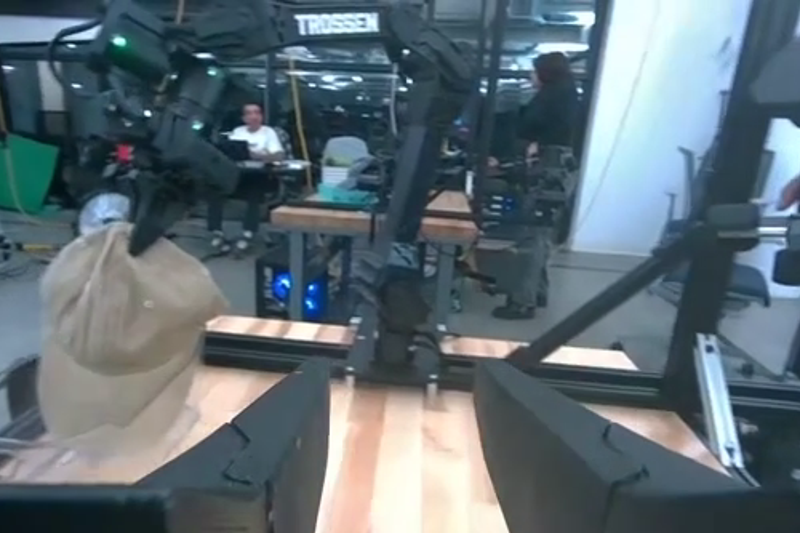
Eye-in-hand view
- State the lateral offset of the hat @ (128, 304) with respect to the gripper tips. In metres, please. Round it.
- Left: 0.22 m.
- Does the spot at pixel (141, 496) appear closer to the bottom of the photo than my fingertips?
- Yes.
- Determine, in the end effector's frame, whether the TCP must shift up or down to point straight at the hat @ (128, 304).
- Down.
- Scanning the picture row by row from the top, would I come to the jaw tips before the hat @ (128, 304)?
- No.
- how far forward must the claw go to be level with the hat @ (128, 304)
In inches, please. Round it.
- 13 in.
